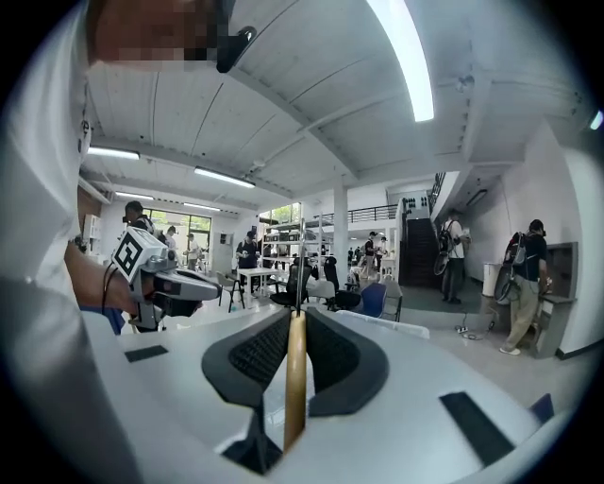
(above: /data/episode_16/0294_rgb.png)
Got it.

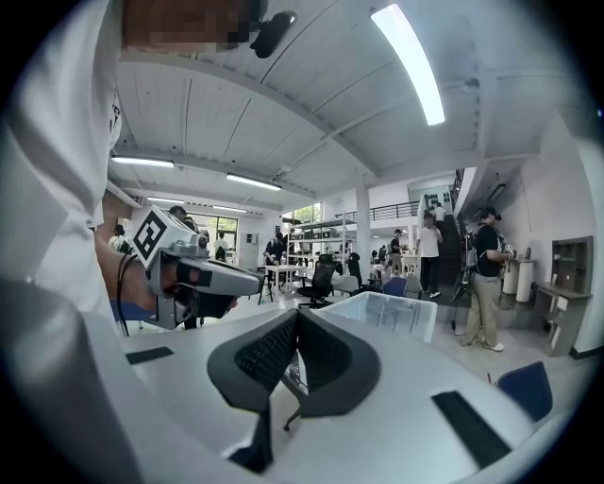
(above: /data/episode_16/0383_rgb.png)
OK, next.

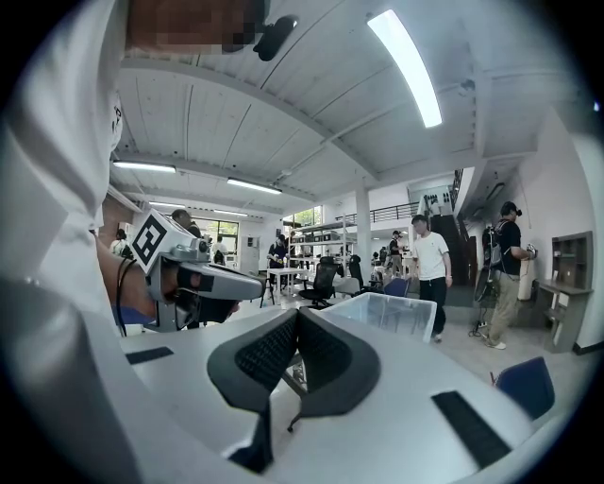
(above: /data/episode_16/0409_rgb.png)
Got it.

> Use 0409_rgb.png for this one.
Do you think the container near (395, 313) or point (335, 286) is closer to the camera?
the container near (395, 313)
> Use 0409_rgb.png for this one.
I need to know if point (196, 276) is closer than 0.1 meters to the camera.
no
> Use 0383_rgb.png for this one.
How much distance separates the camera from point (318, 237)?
3.45 meters
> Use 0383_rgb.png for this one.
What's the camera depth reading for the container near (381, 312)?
0.76 meters
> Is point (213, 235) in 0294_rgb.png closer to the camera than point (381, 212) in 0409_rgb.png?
yes
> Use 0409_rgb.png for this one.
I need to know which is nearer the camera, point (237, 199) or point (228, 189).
point (228, 189)
